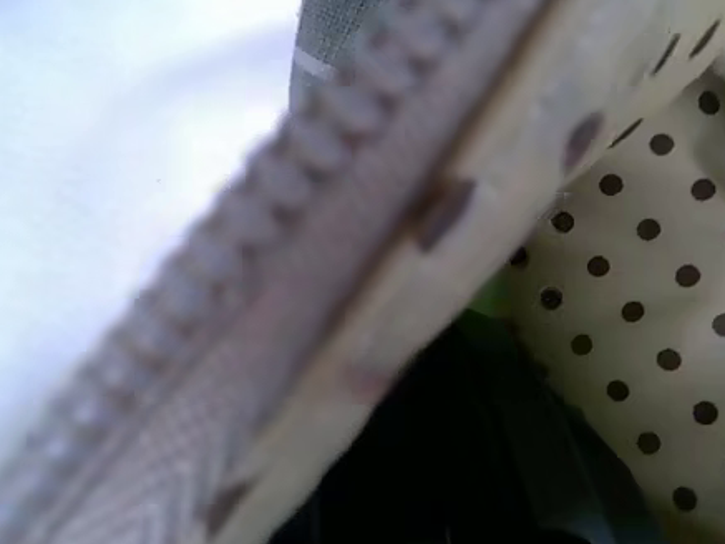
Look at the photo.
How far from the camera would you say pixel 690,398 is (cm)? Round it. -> Roughly 8 centimeters from the viewpoint.
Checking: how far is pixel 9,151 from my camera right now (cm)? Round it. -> Approximately 16 centimeters.
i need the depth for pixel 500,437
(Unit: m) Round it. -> About 0.06 meters.
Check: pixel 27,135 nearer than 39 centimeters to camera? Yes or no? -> Yes
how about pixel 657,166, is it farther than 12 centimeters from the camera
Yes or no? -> No
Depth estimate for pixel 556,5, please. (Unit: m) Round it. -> Approximately 0.04 meters.
